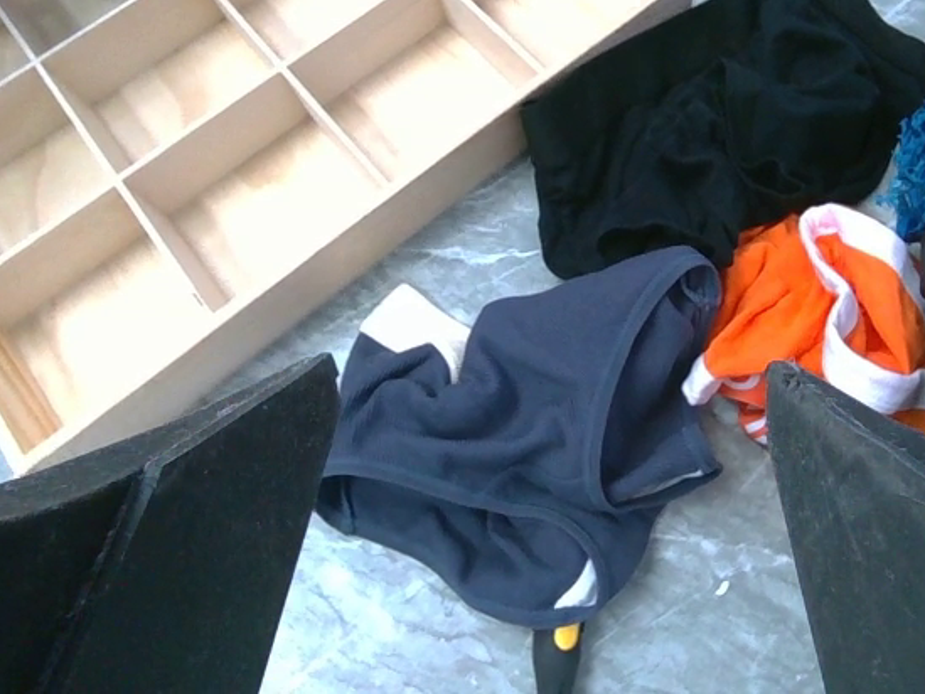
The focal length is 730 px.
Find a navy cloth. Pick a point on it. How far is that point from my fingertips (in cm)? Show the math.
Where the fingertips would meet: pixel (544, 378), depth ≈ 14.9 cm
Navy cloth: pixel (507, 470), depth ≈ 33.9 cm
Forward = object depth - fingertip depth = 33.9 - 14.9 = 19.0 cm
Right of the fingertips ≈ -2.4 cm
Down from the fingertips ≈ 6.7 cm
Total distance = √(forward² + right² + down²) = √(19.0² + (-2.4)² + 6.7²) = 20.3 cm
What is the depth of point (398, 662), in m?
0.35
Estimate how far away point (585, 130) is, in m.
0.42
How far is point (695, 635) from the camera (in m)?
0.35
